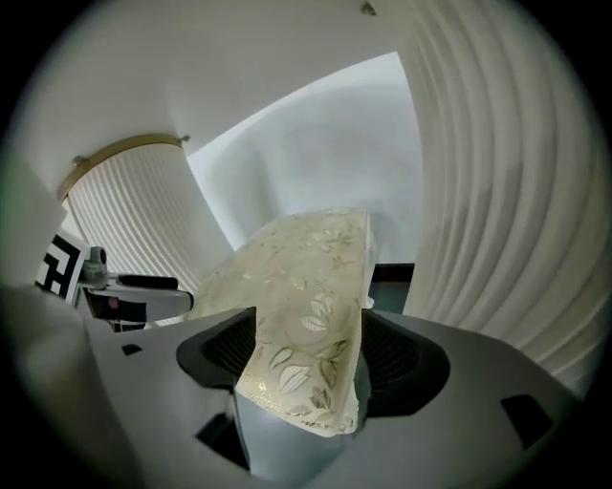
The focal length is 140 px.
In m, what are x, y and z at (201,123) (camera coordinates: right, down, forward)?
(-0.417, -0.466, 0.395)

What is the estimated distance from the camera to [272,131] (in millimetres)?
389

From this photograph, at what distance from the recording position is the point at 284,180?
0.482 m

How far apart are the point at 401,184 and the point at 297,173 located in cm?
32.1

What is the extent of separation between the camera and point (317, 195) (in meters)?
0.477

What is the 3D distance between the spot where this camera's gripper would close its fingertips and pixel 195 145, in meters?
0.754

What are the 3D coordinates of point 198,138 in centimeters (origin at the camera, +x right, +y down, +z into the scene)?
(-45.2, -42.8, 43.8)

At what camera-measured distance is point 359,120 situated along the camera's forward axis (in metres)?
0.307

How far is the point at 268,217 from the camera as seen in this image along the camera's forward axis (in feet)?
1.864

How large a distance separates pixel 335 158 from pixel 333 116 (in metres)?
0.121

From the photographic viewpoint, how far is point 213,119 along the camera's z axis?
0.377m

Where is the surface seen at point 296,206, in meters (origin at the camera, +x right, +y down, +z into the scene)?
(-0.038, -0.129, 0.525)

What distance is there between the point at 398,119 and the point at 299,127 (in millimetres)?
275

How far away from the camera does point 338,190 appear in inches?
17.49

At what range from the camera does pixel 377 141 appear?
1.048ft

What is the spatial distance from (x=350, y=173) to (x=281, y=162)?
0.231 meters

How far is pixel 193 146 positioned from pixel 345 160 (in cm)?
64.0

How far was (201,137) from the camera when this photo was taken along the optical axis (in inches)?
16.94

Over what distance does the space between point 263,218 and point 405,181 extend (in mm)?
515
